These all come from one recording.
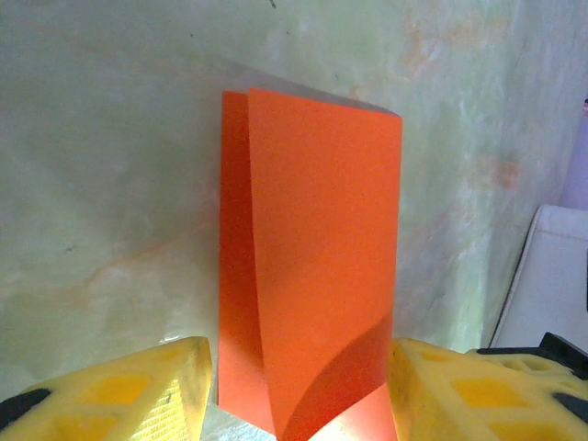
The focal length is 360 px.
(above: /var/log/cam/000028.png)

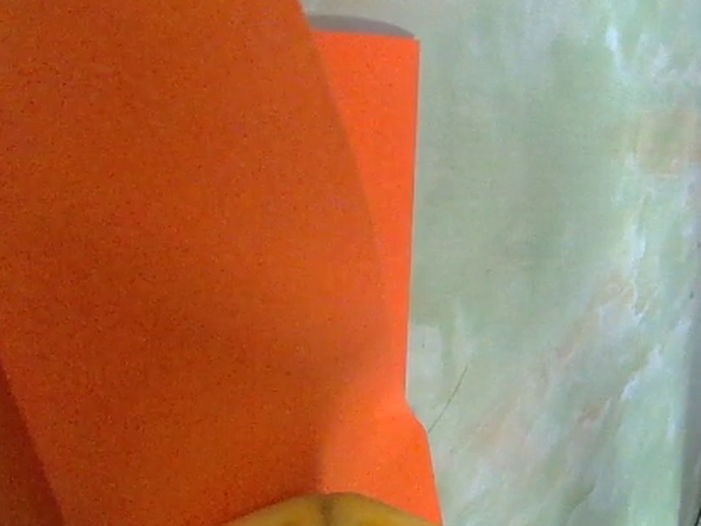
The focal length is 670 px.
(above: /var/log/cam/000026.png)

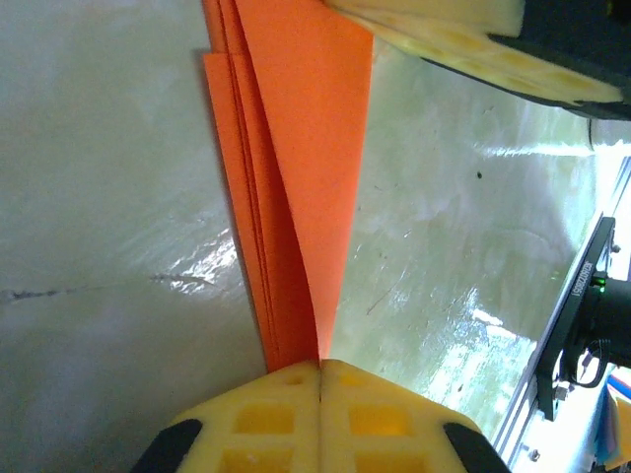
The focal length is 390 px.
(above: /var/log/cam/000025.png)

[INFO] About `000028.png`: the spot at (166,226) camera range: 9.2 centimeters.
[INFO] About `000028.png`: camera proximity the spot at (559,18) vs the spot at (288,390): The spot at (288,390).
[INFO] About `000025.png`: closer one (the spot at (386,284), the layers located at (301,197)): The layers located at (301,197).
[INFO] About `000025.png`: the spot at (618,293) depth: 30.5 centimeters.
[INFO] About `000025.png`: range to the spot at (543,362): 27.5 centimeters.
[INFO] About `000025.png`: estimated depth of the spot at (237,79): 6.7 centimeters.
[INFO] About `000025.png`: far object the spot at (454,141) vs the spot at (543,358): The spot at (543,358).
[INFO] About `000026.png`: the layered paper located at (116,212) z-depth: 6.1 centimeters.
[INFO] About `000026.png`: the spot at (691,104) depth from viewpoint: 20.4 centimeters.
